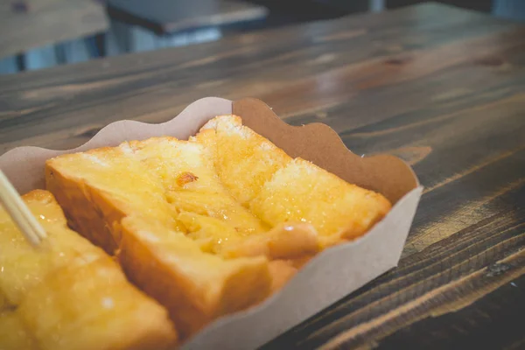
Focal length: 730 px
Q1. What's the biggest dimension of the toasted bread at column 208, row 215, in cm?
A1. 11.5 centimeters.

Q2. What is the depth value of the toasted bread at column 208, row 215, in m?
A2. 0.275 meters.

